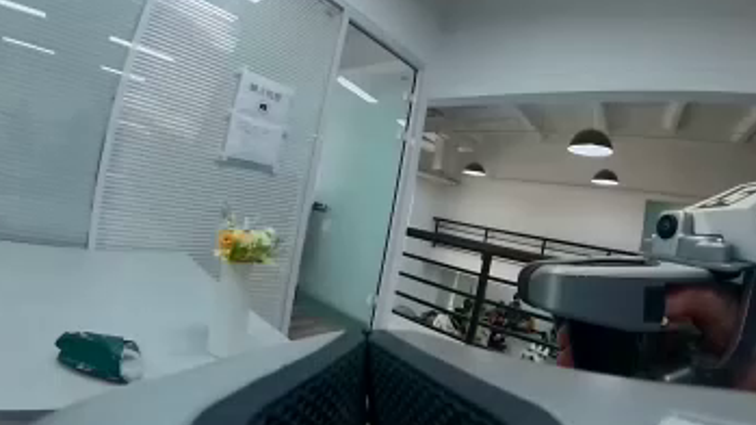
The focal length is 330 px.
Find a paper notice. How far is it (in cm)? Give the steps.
Pixel: (254, 124)
Edges: (248, 164), (268, 80)
Apparent size = sqrt((268 - 248)^2 + (164 - 80)^2) = 86 px
Physical size: about 48.6 cm
Distance from the camera = focal length * physical size / apparent size = 330 * 48.6 / 86 = 186.5 cm
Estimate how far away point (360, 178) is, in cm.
299.0
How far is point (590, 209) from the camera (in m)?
3.743
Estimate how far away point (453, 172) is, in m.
4.680
